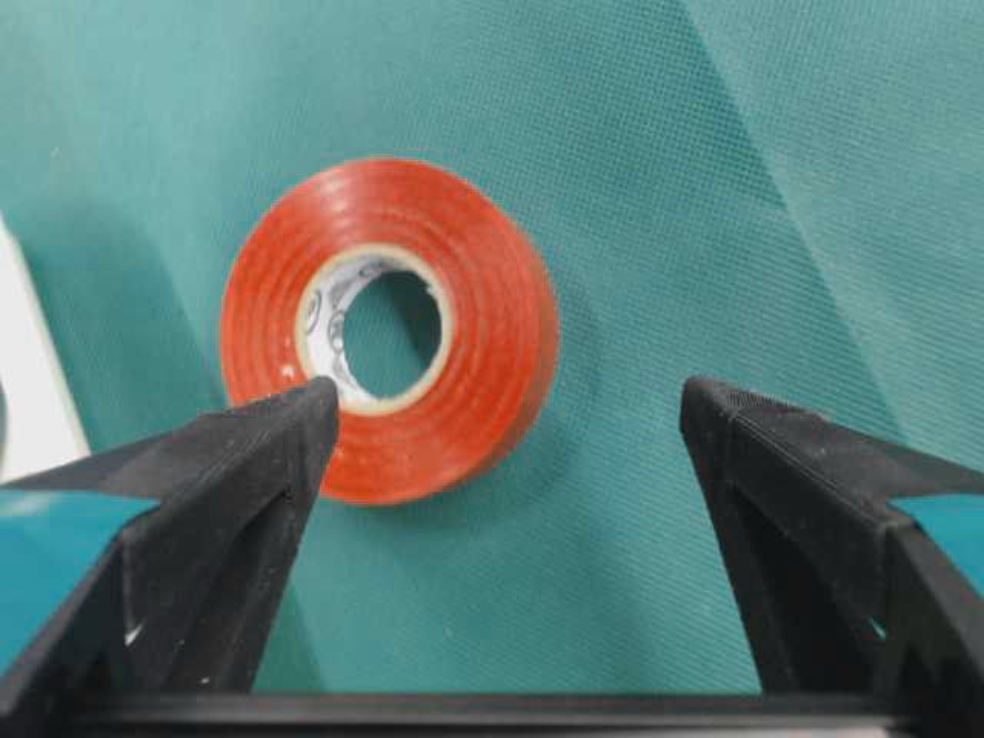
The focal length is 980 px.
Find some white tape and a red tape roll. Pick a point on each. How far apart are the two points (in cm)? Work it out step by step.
White tape: pixel (42, 437), depth ≈ 20.1 cm
Red tape roll: pixel (366, 219), depth ≈ 20.5 cm
Offset across the image ≈ 8.1 cm
Depth offset = 20.5 - 20.1 = 0.4 cm
Distance = sqrt(offset across the image^2 + depth offset^2) = sqrt(8.1^2 + 0.4^2) = 8.1 cm
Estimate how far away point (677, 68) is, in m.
0.209
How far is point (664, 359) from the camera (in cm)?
20.5
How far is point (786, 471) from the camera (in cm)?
11.5
